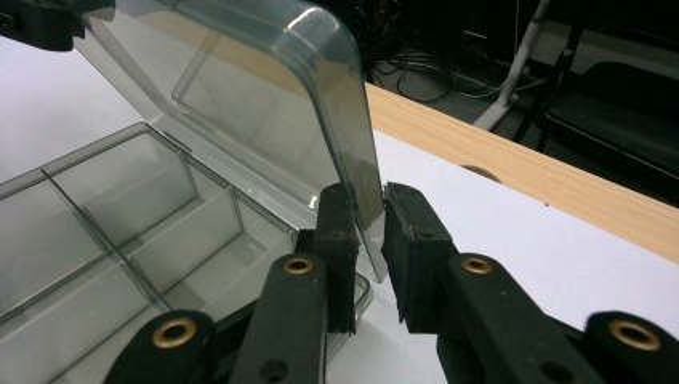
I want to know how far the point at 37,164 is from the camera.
About 0.266m.
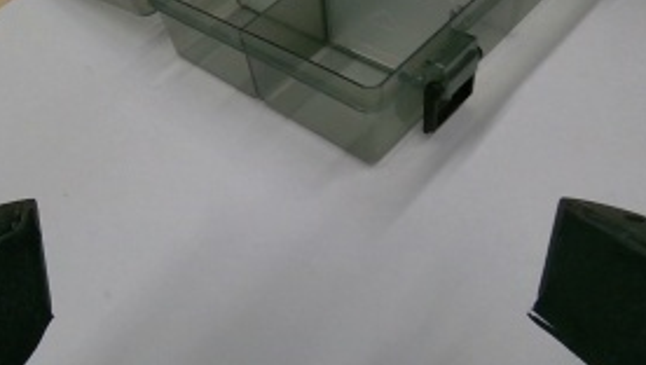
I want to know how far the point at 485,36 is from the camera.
About 0.219m.
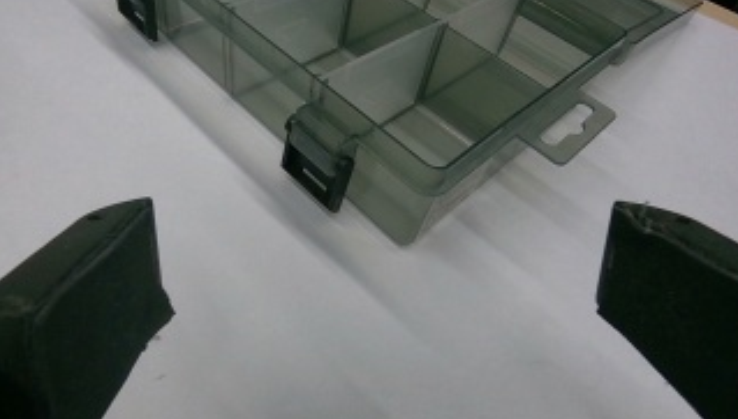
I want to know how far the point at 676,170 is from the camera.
About 0.226m.
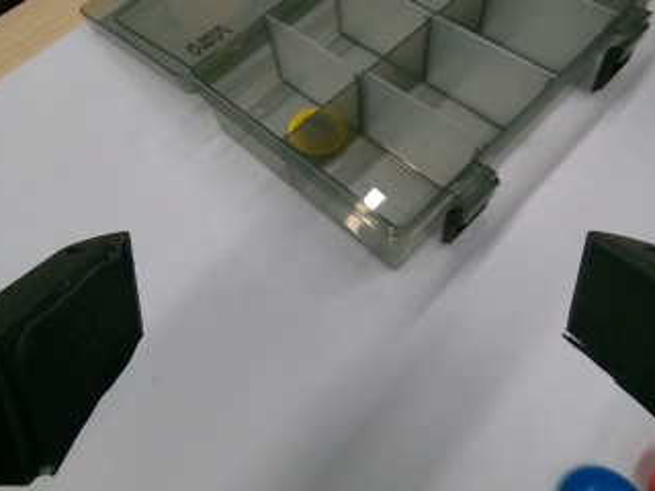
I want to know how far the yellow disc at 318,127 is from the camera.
About 0.198m.
